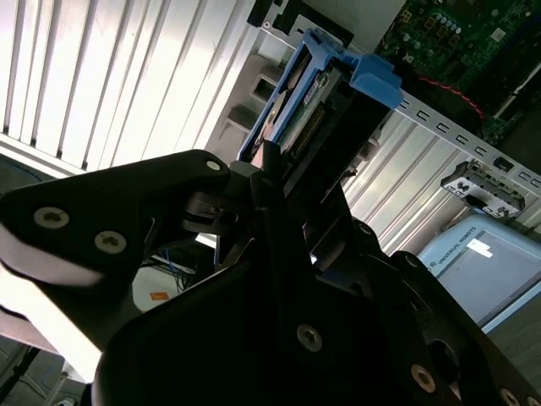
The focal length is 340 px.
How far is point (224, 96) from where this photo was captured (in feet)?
1.492

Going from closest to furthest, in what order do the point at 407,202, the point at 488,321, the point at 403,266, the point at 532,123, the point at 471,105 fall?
the point at 403,266
the point at 471,105
the point at 532,123
the point at 407,202
the point at 488,321

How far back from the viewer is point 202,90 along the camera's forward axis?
1.481 ft

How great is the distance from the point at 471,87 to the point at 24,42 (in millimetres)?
575

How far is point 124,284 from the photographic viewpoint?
0.227ft

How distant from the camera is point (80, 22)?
0.415 m

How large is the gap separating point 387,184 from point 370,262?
0.437 meters

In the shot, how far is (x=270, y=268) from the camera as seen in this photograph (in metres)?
0.079

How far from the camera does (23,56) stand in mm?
440

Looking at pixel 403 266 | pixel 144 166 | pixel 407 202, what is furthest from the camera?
pixel 407 202

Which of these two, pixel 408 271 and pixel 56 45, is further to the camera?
pixel 56 45

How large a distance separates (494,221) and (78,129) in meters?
0.641

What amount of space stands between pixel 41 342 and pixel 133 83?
0.439 metres

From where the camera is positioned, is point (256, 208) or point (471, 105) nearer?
point (256, 208)

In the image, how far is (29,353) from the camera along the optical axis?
0.955 m

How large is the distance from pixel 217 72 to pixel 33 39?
24.1 centimetres

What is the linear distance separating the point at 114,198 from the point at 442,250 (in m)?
0.550

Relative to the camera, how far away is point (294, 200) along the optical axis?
136mm

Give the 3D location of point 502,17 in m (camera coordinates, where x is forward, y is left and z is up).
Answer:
(0.376, -0.264, 0.208)

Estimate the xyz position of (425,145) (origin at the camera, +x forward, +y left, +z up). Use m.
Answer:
(0.472, -0.221, 0.079)

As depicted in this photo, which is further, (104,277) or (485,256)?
(485,256)

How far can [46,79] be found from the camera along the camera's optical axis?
0.454m

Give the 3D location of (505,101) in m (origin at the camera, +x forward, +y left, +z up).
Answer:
(0.358, -0.255, 0.108)
